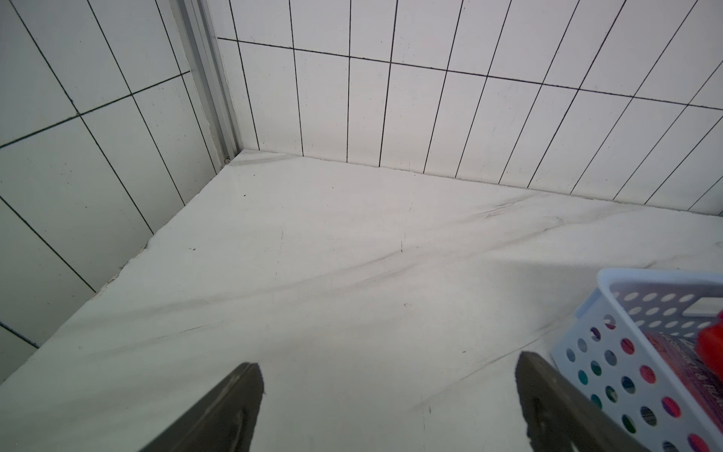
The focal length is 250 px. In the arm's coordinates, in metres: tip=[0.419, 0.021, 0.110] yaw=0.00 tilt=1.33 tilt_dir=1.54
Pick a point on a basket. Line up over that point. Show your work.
Basket: pixel (608, 360)
Spot straight below the gripper: (355, 438)
Gap right in the picture: about 0.163 m
Gap up in the picture: about 0.033 m
Picture right, in the arm's axes = (cos(yaw), sin(yaw)) = (cos(0.00), sin(0.00)) = (1.000, 0.000)
Picture up, in the arm's axes = (-sin(yaw), cos(yaw)) = (0.000, 1.000)
Move = gap right * picture right + gap up * picture up = 0.163 * (1.000, 0.000) + 0.033 * (0.000, 1.000) = (0.163, 0.033) m
Target = tip + move = (0.419, 0.021) + (0.163, 0.033) = (0.582, 0.054) m
Distance to move = sqrt(0.163^2 + 0.033^2) = 0.166 m
Lined up already (within 0.02 m)? 0.166 >= 0.02, so no
